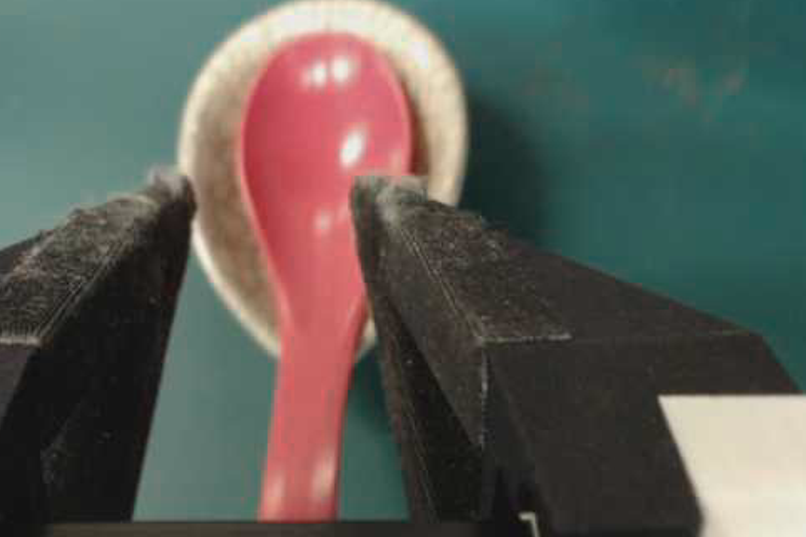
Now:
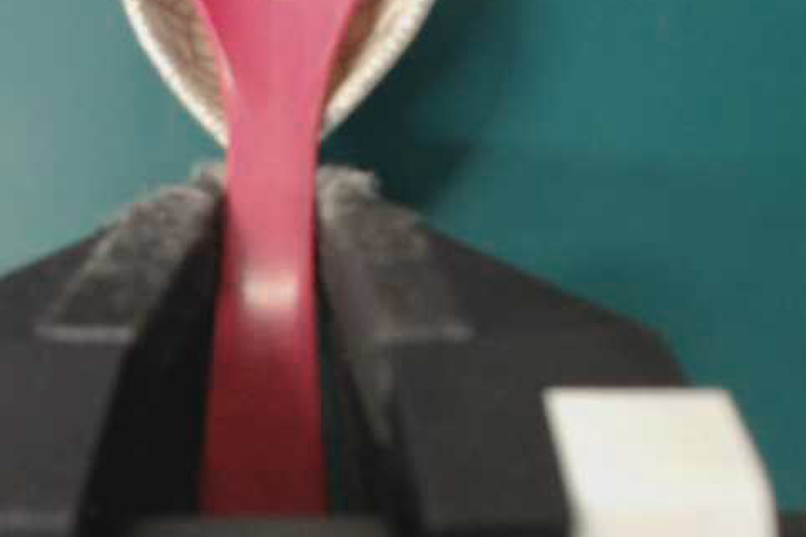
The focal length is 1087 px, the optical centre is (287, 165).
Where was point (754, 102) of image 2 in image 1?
[755, 278]
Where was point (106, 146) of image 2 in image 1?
[194, 363]
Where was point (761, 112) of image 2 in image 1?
[761, 287]
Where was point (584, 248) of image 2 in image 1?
hidden
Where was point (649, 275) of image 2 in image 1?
hidden
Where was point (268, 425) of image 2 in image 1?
out of view
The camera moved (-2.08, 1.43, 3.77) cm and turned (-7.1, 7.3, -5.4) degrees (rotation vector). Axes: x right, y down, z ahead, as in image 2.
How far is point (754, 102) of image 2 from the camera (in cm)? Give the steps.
In image 1: (755, 278)
Lens distortion: small
Without the rotation = (755, 278) rotated by (7.1, -7.3, 5.4) degrees = (590, 176)
Shift in x = 590 - 754 = -164 px
Pixels from centre = 590 - 287 = 303 px
Depth = (focal length * move right - pixels from centre * move ahead) / shift = (1087 * (-2.08) - 303 * 3.77) / (-164) = (-2260.96 - 1142.31) / (-164) = -3403.27 / (-164) = 20.8 cm
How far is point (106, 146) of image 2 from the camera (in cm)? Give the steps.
In image 1: (194, 363)
Lens distortion: small
Without the rotation = (194, 363) rotated by (7.1, -7.3, 5.4) degrees = (42, 213)
Shift in y = 213 - 146 = 67 px
Pixels from centre = 213 - 165 = 48 px
Depth = (focal length * move down - pixels from centre * move ahead) / shift = (1087 * 1.43 - 48 * 3.77) / 67 = (1554.41 - 180.96) / 67 = 1373.45 / 67 = 20.5 cm
